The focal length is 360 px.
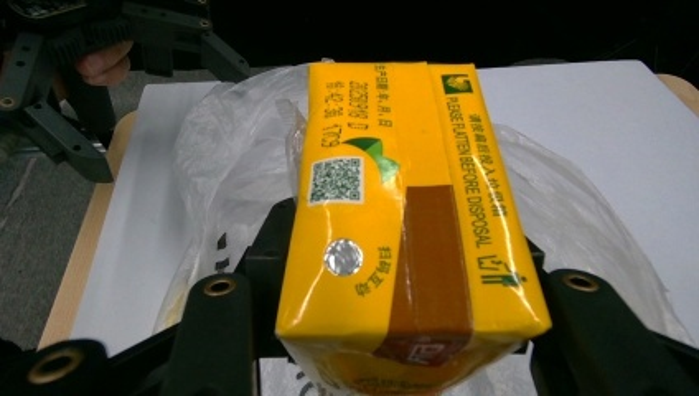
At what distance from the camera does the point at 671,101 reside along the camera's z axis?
0.34 m

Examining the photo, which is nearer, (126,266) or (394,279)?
(394,279)

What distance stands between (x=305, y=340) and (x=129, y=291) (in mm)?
208

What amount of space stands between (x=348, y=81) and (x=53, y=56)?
0.19 metres

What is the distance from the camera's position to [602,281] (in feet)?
0.24

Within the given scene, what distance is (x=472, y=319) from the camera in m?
0.06

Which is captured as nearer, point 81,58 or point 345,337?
point 345,337

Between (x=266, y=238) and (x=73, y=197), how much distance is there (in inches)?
49.44

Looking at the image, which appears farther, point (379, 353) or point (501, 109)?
point (501, 109)

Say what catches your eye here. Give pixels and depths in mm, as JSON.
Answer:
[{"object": "bag", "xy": [239, 155], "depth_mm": 206}, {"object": "carton", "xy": [396, 205], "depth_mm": 74}]

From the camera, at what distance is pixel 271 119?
0.694ft

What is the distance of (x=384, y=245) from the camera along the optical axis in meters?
0.07

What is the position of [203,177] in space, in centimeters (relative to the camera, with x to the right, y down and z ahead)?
(-8.0, -1.1, 19.6)

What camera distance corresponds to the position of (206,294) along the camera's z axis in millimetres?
69

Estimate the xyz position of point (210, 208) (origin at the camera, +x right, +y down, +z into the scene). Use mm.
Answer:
(-74, 6, 192)

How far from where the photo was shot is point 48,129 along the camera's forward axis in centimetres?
16.1

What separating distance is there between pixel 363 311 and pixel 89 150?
0.16 metres

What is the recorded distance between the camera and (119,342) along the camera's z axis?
205 millimetres
